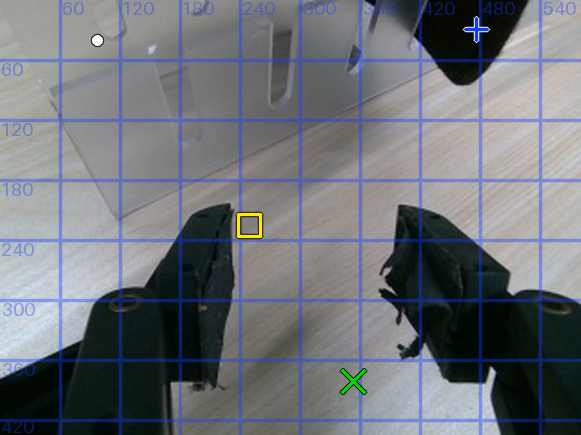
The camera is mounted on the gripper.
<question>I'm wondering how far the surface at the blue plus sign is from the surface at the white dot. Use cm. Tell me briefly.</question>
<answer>Estimated: 14.3 cm.</answer>
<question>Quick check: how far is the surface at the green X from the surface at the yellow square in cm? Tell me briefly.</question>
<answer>Straight line: 7.0 cm.</answer>
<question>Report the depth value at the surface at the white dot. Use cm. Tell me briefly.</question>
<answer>15.8 cm.</answer>
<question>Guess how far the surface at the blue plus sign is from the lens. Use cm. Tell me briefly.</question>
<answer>About 12.8 cm from the camera.</answer>
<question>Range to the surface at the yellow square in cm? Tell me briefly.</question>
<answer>I'd estimate 16.1 cm.</answer>
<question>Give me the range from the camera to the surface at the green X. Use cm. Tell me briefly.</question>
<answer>13.6 cm from the camera.</answer>
